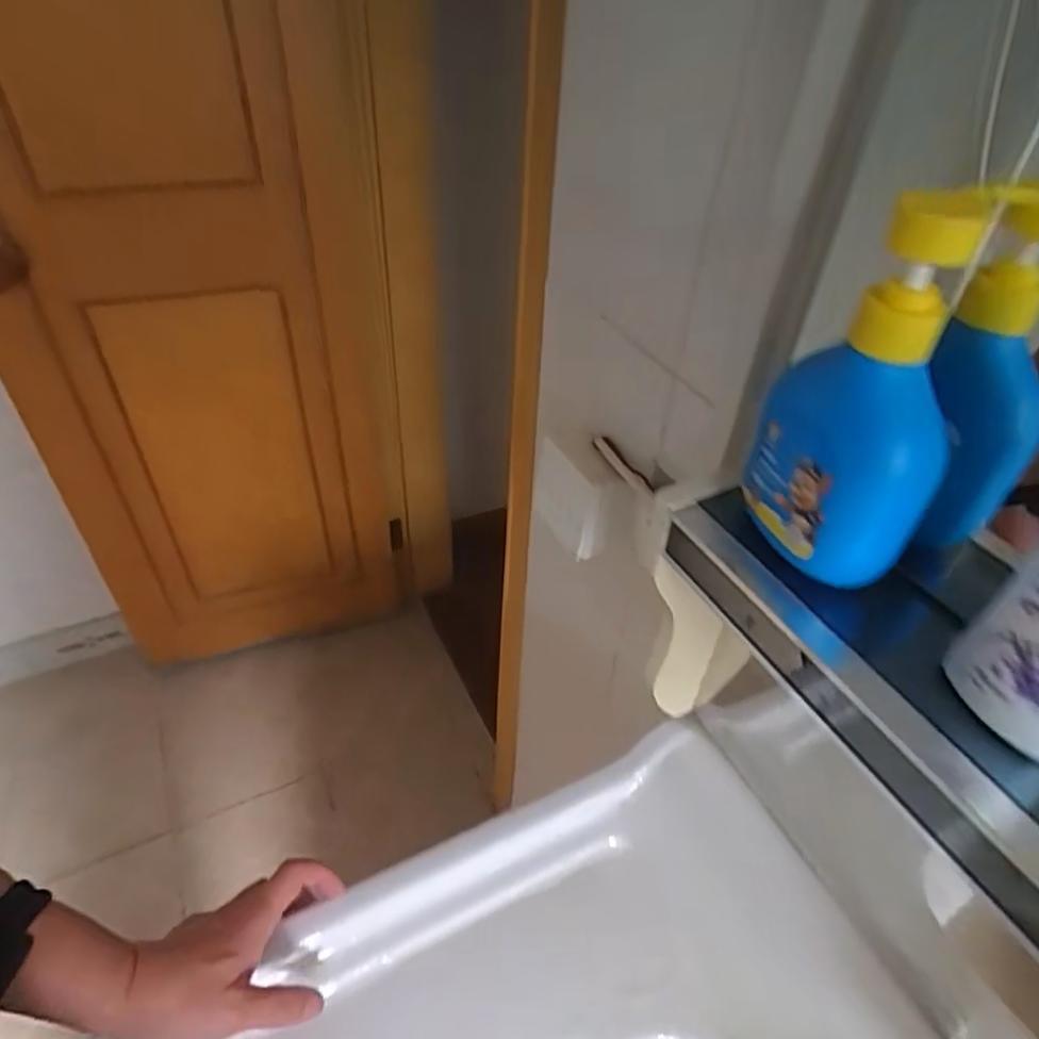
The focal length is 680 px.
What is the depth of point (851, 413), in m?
0.268
